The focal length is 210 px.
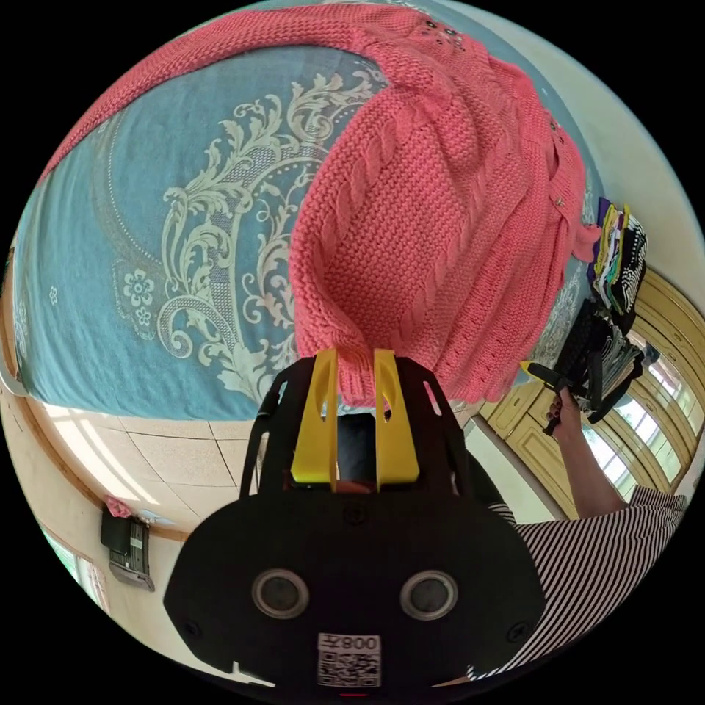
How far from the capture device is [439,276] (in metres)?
0.208

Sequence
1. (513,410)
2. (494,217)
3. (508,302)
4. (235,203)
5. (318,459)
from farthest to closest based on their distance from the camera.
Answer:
(513,410) > (508,302) > (494,217) > (235,203) > (318,459)

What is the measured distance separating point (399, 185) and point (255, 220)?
0.137 m

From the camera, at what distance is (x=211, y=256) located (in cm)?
14.2

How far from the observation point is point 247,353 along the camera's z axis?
0.200 m

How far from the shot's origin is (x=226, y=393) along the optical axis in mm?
214

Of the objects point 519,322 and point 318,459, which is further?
point 519,322

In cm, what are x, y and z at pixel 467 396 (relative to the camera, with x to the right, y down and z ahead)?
(22.3, 7.4, 37.1)

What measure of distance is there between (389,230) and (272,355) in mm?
175

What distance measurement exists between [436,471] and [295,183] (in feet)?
0.719

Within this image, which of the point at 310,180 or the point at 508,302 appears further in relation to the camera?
the point at 508,302

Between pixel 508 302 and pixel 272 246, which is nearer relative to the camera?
pixel 272 246

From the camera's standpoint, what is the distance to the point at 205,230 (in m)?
0.129

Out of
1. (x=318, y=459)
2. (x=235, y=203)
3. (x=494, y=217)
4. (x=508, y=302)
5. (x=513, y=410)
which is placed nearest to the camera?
(x=318, y=459)

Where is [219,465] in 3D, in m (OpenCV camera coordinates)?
(-0.833, 0.649, 1.009)

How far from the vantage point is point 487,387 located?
0.363 meters

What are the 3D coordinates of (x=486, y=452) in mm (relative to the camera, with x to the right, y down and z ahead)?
(1262, 894, 1627)

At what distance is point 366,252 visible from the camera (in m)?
0.180

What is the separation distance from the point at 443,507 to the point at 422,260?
0.215m

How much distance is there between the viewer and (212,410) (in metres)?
0.218

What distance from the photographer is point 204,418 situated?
0.725 ft

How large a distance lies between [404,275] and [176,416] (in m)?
0.329

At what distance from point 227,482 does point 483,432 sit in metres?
2.191
